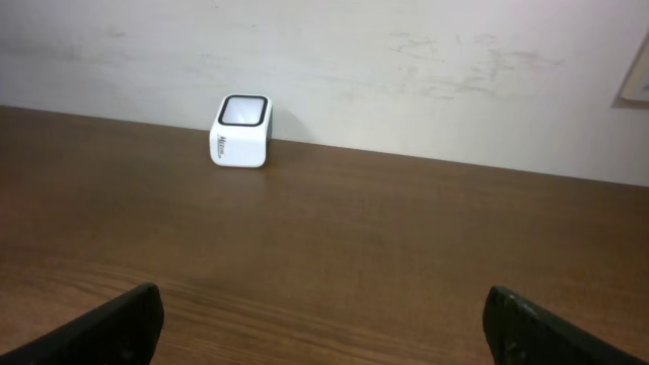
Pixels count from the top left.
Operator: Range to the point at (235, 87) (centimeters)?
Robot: 62.6 cm from the camera.
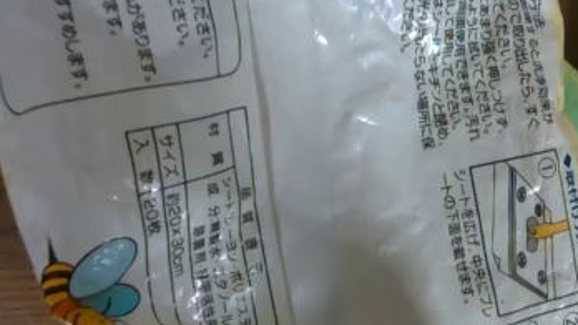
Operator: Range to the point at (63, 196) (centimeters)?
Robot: 9.1 cm from the camera.
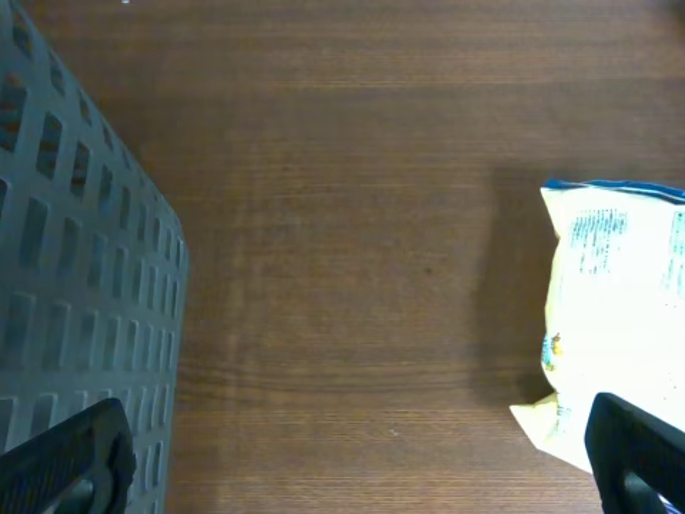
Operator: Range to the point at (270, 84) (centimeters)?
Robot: 43.6 cm from the camera.
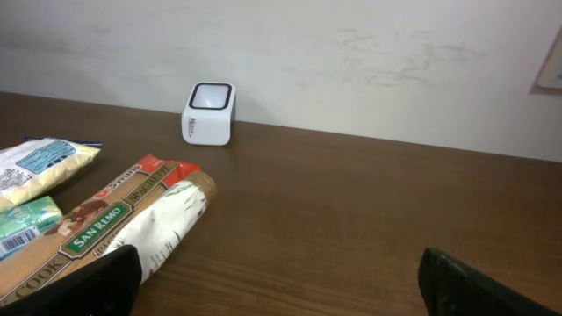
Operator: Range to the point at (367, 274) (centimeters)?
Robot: 30.2 cm from the camera.
